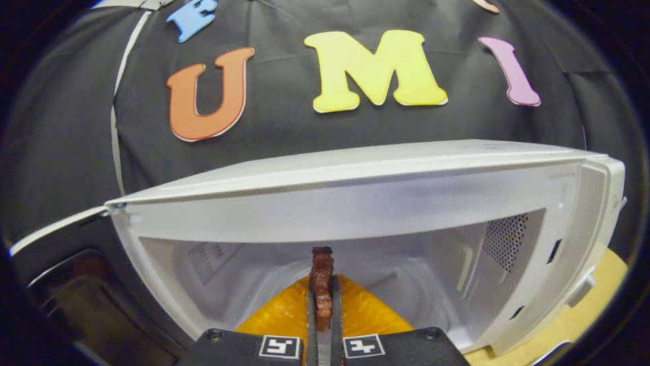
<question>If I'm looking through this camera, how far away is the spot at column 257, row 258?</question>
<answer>Roughly 12.9 inches from the viewpoint.</answer>
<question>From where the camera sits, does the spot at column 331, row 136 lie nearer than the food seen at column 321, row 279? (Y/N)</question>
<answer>N.</answer>
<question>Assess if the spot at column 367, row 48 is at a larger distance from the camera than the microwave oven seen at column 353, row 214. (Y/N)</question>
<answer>Y.</answer>
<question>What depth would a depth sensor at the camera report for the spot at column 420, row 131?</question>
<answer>Somewhere near 19.6 inches.</answer>
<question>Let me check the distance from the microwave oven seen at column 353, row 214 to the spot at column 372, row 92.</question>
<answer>~19.9 inches</answer>
